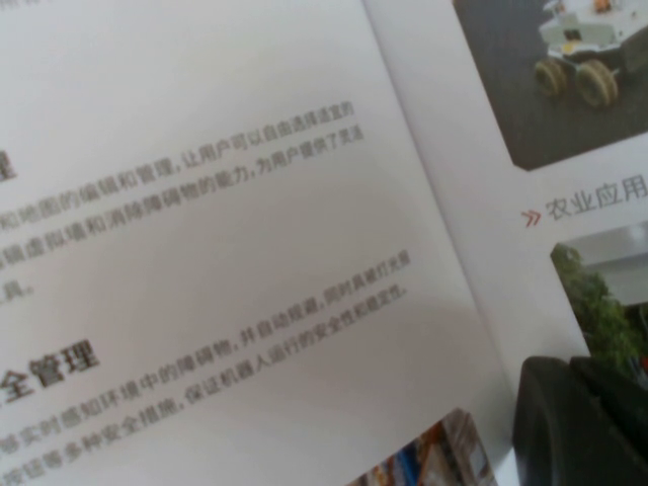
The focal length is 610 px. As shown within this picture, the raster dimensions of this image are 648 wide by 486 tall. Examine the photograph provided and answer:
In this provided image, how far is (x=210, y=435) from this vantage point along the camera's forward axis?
99 millimetres

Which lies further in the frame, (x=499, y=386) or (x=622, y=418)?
(x=499, y=386)

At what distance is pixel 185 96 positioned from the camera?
103 mm

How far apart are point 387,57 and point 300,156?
0.096 feet

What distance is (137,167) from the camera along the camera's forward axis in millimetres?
99

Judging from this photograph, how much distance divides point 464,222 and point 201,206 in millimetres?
54

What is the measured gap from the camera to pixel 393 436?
0.362ft

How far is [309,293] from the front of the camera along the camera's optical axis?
10.8 cm

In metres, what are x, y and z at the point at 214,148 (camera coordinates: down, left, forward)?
(-0.017, 0.018, 0.104)

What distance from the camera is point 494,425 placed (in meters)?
0.120

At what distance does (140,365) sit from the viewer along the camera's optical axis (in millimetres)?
97

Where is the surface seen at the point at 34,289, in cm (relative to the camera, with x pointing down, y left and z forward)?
(0.6, 4.3, 9.3)

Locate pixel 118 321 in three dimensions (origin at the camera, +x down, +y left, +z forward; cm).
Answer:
(1.1, 3.2, 9.6)

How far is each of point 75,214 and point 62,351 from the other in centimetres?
2.1

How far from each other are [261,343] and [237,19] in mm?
57

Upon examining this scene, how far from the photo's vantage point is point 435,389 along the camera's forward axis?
4.54 inches

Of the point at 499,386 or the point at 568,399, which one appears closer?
the point at 568,399

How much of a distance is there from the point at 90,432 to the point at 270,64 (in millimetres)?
68

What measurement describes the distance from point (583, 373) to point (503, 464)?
2.7 cm

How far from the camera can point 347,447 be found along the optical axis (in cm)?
10.7
